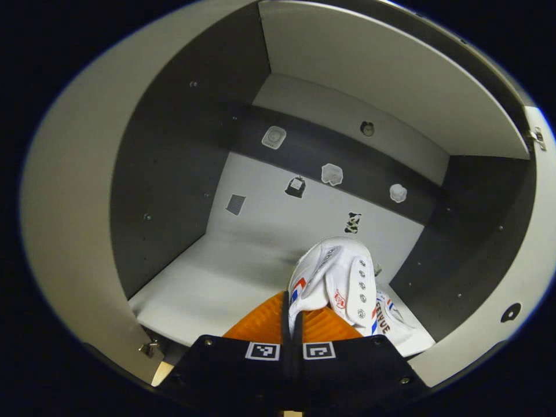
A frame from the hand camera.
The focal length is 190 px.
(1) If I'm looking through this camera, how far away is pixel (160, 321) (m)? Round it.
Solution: 0.13 meters.
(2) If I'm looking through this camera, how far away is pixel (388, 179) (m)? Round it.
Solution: 0.31 meters.
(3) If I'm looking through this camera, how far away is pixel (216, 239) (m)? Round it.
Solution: 0.37 meters.
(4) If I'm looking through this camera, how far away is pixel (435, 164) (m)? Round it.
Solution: 0.28 meters.
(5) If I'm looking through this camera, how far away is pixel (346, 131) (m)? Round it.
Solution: 0.29 meters.
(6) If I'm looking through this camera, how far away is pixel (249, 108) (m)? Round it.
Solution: 0.29 meters.
